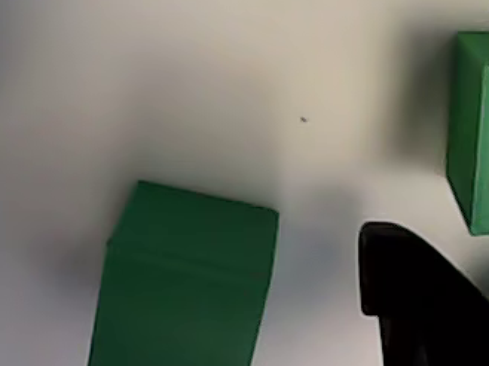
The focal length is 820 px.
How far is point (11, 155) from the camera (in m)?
0.113
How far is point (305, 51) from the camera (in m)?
0.108
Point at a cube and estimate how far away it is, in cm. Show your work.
Position in the image: (188, 264)
Opposite edges: (103, 278), (262, 312)
Apparent span = sqrt((262 - 103)^2 + (312 - 278)^2) = 163 px
Actual span: about 2.0 cm
Distance = focal length * actual span / apparent span = 820 * 2.0 / 163 = 10.1 cm
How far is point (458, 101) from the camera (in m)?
0.102
